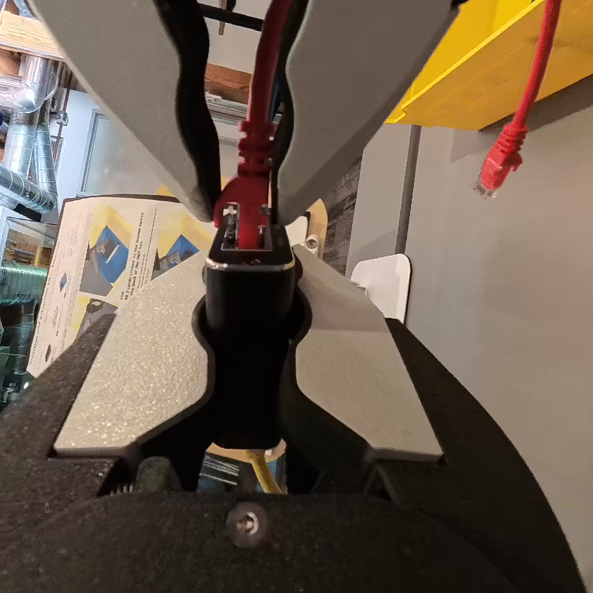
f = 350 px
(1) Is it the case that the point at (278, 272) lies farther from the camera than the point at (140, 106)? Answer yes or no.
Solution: Yes
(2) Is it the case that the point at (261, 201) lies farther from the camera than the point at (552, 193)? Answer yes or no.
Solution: No
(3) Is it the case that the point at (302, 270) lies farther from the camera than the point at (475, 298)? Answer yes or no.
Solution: No
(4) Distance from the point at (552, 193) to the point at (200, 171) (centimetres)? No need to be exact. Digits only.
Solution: 33
